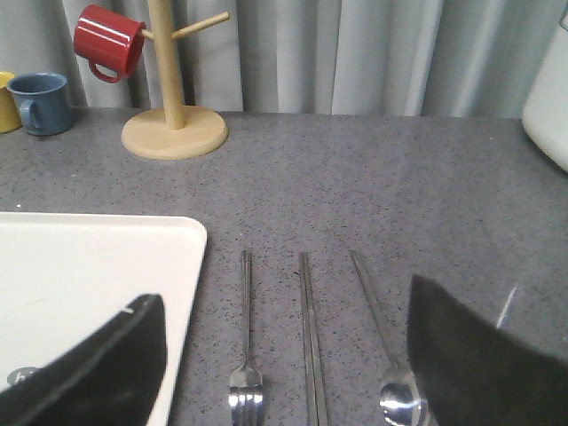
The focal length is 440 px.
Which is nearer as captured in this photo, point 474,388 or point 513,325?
point 474,388

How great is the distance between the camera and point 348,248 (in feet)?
1.498

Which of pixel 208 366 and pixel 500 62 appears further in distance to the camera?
pixel 500 62

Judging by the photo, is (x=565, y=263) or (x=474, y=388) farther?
(x=565, y=263)

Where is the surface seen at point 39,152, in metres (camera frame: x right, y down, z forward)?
(-0.325, -0.068, 0.593)

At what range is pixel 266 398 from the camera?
1.067ft

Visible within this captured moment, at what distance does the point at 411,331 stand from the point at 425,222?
1.311 ft

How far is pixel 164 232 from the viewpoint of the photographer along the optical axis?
46.6cm

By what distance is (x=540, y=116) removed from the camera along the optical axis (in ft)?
1.949

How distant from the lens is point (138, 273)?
1.373ft

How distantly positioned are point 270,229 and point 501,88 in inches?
18.87

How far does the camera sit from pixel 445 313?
0.313 feet

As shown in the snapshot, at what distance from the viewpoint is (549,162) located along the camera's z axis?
60.7 cm

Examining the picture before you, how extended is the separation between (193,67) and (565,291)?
565mm

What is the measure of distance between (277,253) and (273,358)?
12.1 centimetres

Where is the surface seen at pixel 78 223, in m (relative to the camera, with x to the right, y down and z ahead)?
(-0.216, 0.022, 0.470)

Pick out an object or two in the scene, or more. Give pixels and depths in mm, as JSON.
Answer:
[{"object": "silver fork", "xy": [246, 337], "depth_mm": 365}, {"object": "tray", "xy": [90, 284], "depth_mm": 407}, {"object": "spoon", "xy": [399, 396], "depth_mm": 329}]

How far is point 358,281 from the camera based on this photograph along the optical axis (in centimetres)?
42.1
